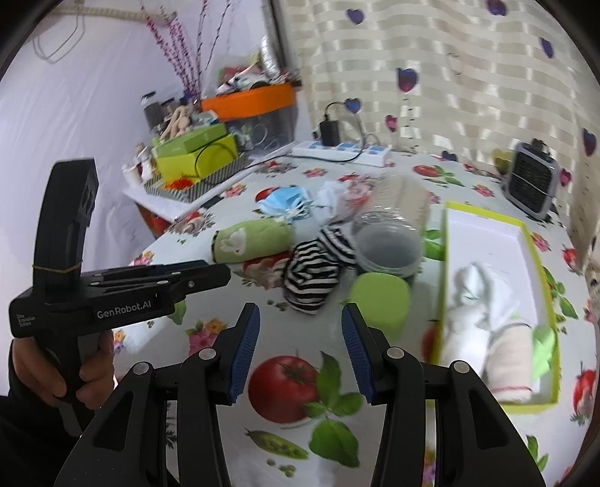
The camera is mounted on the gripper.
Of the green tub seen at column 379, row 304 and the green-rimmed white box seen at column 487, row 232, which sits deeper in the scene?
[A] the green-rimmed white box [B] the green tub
A
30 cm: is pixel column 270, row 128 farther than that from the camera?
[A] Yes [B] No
A
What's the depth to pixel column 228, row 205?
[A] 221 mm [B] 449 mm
B
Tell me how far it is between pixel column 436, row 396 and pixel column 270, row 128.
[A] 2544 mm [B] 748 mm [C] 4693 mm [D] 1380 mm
B
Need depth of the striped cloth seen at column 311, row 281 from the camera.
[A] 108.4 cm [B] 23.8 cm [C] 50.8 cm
B
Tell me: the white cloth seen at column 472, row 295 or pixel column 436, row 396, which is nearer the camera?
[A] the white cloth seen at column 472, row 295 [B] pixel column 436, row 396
B
